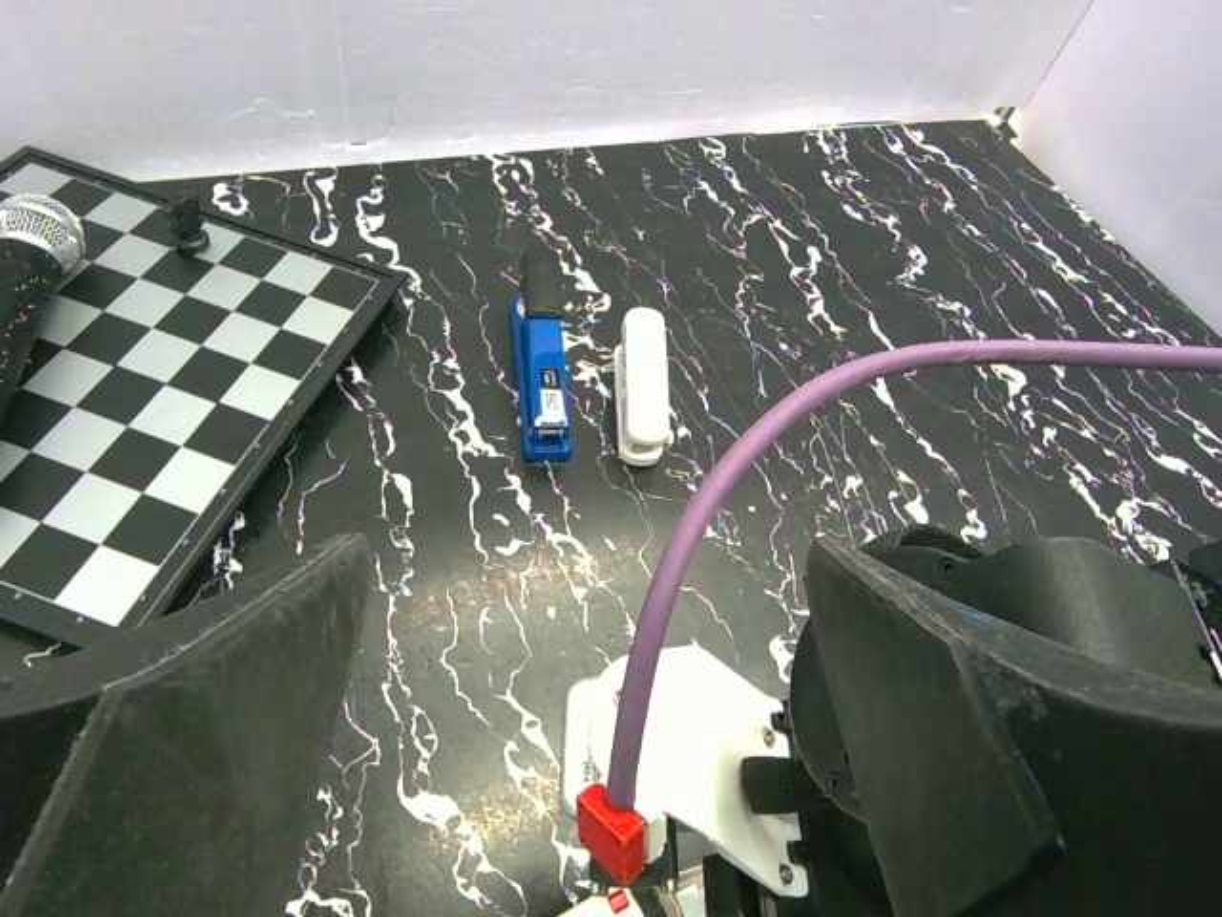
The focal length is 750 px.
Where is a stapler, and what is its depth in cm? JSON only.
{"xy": [537, 316], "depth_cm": 50.3}
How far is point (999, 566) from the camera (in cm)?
14.0
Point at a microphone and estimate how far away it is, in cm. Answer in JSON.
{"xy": [41, 230], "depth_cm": 46.4}
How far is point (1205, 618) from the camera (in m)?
0.16
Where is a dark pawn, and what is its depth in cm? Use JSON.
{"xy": [184, 211], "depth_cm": 51.8}
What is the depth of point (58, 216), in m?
0.47
